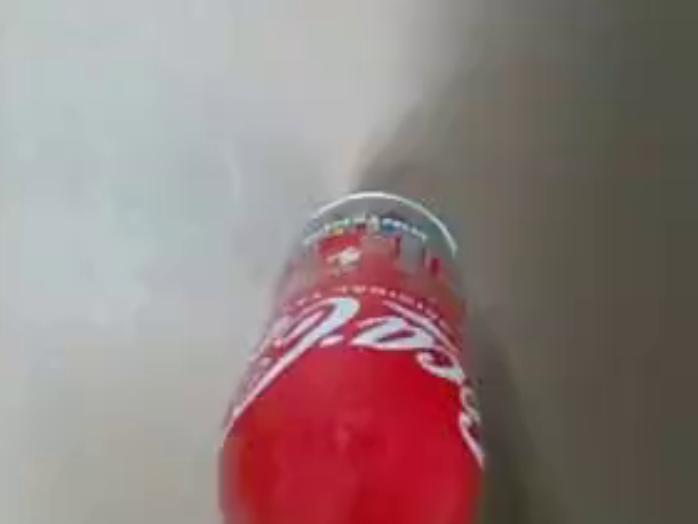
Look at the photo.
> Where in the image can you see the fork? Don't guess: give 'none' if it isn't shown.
none
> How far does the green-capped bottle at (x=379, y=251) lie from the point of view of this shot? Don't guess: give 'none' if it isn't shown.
none
